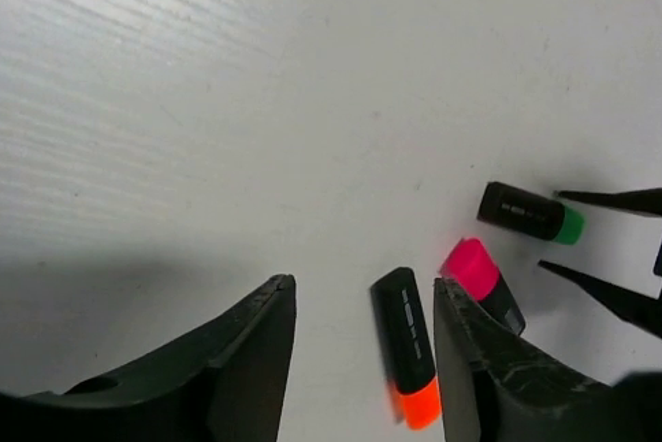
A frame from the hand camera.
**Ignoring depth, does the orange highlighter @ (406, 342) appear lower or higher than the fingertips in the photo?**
In the photo, the orange highlighter @ (406, 342) appears lower than the fingertips.

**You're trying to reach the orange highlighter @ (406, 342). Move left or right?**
Right for the orange highlighter @ (406, 342).

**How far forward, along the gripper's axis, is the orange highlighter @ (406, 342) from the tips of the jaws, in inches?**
Roughly 2.2 inches.

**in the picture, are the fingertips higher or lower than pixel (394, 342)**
In the picture, the fingertips appear higher than pixel (394, 342).

